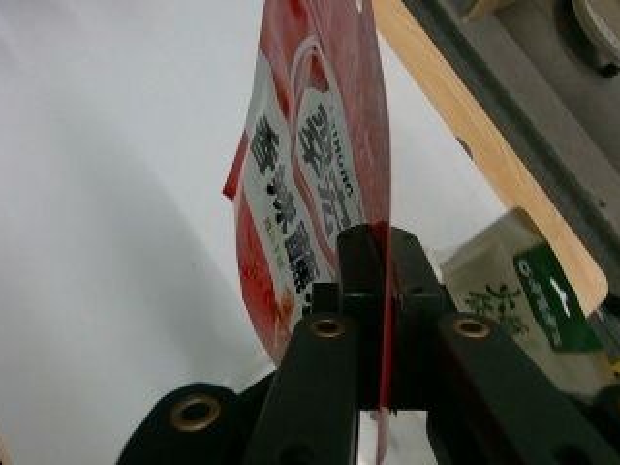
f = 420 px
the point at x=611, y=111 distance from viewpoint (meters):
1.526
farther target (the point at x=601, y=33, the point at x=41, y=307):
point at x=601, y=33
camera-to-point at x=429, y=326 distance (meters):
0.076
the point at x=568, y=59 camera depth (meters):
1.564
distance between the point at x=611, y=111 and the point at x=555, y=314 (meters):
1.678
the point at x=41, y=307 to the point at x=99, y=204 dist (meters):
0.090
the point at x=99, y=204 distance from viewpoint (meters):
0.360
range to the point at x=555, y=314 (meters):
0.271
